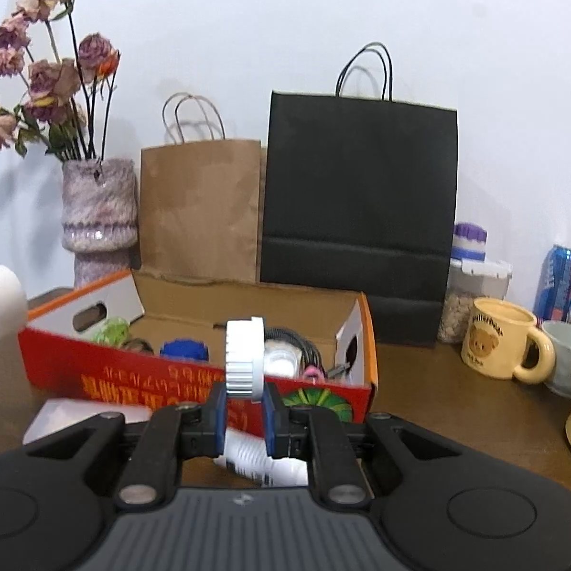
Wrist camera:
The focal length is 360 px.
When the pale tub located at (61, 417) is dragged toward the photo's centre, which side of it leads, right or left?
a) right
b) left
a
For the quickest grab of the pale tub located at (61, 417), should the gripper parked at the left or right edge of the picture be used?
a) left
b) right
a
